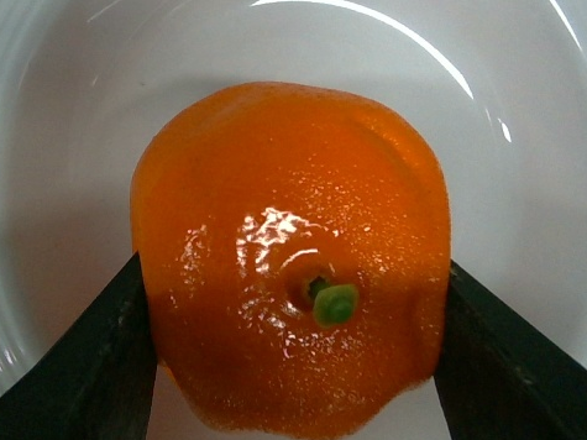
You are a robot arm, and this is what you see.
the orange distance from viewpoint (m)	0.080
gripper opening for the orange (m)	0.053
